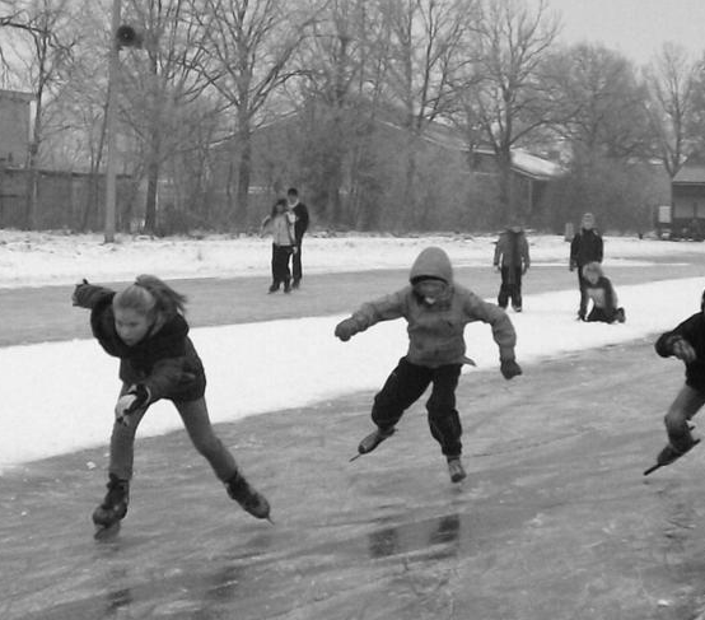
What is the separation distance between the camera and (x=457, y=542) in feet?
21.9

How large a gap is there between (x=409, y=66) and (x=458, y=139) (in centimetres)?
520

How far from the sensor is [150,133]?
48.5 meters

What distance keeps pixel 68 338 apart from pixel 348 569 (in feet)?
30.8

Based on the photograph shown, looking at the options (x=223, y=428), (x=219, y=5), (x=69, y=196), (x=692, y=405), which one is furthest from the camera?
(x=219, y=5)

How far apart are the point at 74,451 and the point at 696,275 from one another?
25715 millimetres

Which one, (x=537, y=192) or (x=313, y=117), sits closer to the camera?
(x=313, y=117)

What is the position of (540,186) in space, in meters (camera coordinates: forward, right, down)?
(77.54, 9.48, -6.23)

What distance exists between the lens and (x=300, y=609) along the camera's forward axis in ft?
18.2

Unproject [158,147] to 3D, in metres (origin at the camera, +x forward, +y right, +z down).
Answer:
(48.44, -6.02, -5.06)

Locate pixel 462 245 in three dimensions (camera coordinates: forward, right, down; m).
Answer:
(51.71, 3.71, -2.18)

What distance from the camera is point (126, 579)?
595cm

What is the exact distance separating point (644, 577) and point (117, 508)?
7.43 feet

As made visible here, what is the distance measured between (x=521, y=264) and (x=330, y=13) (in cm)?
4183

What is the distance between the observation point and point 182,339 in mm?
6631

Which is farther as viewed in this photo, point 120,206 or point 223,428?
point 120,206

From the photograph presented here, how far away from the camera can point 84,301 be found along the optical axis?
6493 millimetres

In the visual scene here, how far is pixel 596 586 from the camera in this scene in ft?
19.5

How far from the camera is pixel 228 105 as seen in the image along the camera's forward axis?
54.2 metres

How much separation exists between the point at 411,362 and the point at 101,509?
6.95 ft

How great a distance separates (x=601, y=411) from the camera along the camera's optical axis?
1083 cm

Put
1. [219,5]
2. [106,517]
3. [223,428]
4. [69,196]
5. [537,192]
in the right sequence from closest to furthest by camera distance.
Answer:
1. [106,517]
2. [223,428]
3. [69,196]
4. [219,5]
5. [537,192]

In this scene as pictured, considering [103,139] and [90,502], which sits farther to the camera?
[103,139]
